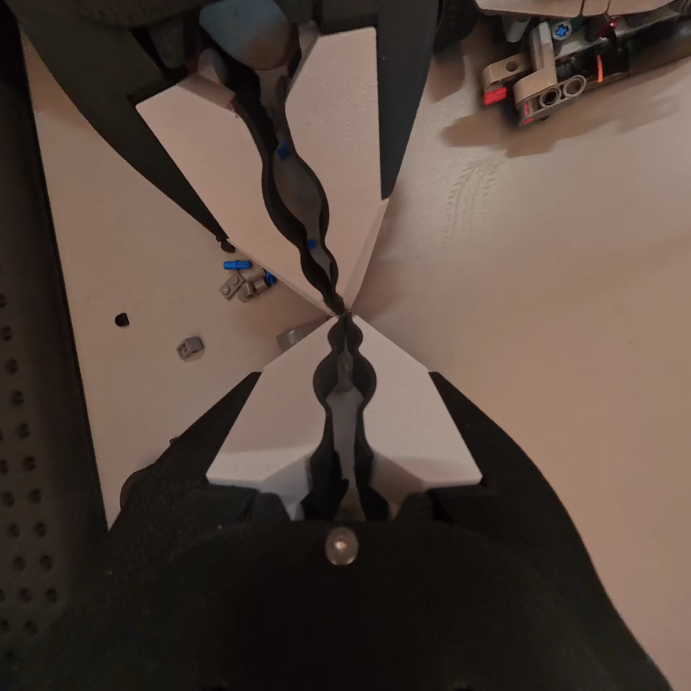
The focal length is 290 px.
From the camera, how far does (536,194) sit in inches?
5.50

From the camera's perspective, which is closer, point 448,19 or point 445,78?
point 448,19

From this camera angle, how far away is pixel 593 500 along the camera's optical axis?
0.138 meters

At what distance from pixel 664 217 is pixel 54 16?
21.4cm

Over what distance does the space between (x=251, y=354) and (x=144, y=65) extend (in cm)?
12.8

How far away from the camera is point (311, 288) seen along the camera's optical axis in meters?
0.124

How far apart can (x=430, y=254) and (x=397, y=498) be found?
12.1cm

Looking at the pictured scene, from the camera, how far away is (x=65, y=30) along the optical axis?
0.206ft

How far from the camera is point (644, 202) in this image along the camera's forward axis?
130 mm

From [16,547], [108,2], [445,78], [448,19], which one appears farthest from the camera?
[16,547]

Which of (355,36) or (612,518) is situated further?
(612,518)

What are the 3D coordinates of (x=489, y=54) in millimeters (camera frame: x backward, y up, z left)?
(-142, 142, -71)

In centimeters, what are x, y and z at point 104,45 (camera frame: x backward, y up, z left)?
(-6.5, 6.7, 5.4)

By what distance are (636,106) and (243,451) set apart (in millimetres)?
212

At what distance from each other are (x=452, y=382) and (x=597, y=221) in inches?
3.91

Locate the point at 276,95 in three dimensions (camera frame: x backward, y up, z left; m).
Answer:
(-0.156, 0.134, 0.037)

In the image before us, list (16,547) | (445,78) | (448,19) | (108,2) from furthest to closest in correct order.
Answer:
(16,547) → (445,78) → (448,19) → (108,2)

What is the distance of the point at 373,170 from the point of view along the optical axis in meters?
0.089

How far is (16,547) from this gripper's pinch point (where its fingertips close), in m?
0.266

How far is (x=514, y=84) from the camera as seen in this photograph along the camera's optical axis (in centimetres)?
13.8

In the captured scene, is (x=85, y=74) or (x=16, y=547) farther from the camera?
(x=16, y=547)

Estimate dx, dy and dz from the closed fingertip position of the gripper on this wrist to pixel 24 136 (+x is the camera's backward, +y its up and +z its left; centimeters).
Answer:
(-4.6, 12.8, 22.0)

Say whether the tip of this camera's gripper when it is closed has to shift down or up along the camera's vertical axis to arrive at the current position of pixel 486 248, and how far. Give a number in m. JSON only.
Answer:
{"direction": "up", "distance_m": 0.034}

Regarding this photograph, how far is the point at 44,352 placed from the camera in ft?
0.627

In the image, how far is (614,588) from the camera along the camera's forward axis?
0.136 metres

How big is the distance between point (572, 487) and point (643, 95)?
181 millimetres

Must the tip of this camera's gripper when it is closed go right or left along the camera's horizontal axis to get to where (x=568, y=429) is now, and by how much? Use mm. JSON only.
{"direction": "right", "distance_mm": 107}
